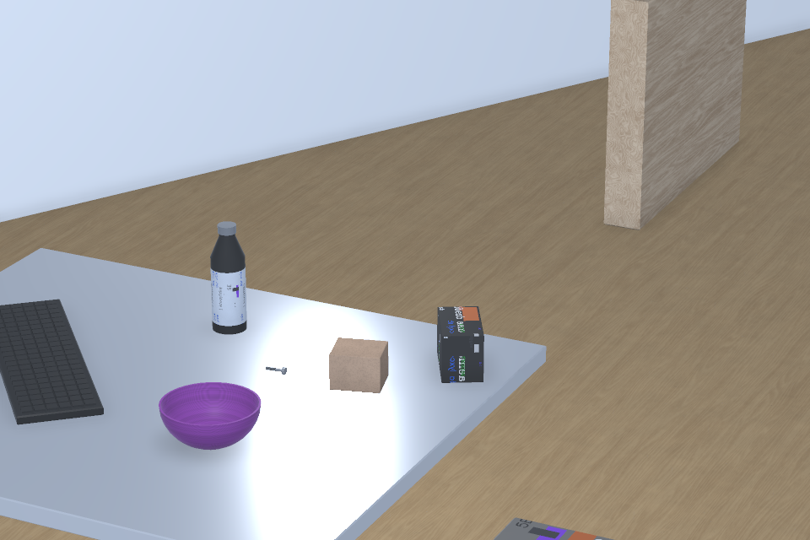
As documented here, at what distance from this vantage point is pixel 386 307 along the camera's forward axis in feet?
19.406

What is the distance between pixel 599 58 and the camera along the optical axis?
751.4cm

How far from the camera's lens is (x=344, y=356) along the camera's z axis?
3.826 m

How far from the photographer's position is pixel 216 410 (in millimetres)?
3734

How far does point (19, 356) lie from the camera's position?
12.880 ft

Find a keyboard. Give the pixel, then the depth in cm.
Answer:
[44,364], 390.1 cm

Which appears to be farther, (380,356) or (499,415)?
(499,415)

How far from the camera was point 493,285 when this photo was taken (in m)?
6.040

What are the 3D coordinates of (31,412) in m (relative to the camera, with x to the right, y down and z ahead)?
(-0.556, 0.212, 3.744)

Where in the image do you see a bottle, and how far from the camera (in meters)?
(228, 282), 4.013 meters

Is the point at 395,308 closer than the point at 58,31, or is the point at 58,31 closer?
the point at 395,308

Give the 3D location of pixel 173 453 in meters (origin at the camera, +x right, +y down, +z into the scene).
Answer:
(-0.336, 0.266, 3.649)

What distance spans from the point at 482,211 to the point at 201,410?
2.840 metres

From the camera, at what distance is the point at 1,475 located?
11.757ft

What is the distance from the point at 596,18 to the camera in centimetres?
745.8

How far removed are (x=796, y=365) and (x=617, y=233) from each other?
2.882 ft

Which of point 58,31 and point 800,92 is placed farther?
point 800,92

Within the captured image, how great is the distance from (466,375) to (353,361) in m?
0.180

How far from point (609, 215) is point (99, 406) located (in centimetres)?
282.8
